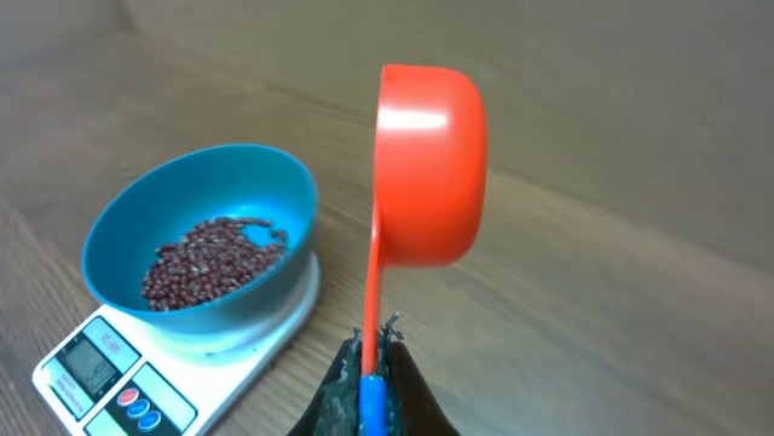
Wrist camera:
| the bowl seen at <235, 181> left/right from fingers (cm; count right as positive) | -13.8 |
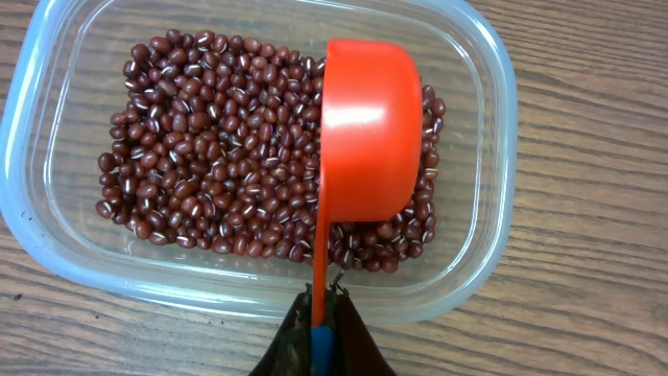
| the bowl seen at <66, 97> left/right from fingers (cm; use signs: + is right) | -13.8 |
